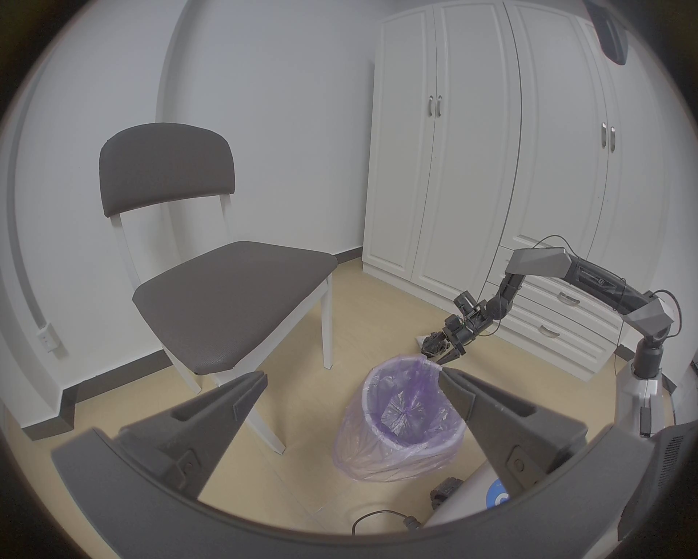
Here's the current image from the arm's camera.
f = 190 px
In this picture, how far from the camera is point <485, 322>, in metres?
around 0.439 m
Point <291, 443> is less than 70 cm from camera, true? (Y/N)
Y
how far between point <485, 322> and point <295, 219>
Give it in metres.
around 1.059 m
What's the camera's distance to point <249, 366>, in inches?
around 9.8 in
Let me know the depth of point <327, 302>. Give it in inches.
around 20.4 in
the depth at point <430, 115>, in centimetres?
around 68.4 cm
